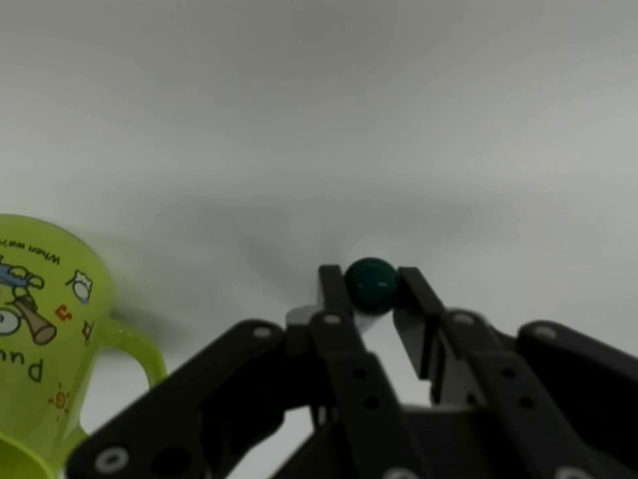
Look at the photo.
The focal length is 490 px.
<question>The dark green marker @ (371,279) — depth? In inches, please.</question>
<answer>6 inches.</answer>
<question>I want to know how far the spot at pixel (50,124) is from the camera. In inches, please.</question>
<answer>7 inches or so.</answer>
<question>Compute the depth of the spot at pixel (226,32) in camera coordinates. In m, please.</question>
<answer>The camera is 0.17 metres from the spot at pixel (226,32).</answer>
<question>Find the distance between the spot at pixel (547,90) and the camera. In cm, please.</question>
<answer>Roughly 19 centimetres from the viewpoint.</answer>
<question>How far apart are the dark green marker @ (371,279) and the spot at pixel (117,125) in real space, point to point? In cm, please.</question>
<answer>Looks like 11 centimetres.</answer>
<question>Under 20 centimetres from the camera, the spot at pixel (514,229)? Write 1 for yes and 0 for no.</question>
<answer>0</answer>
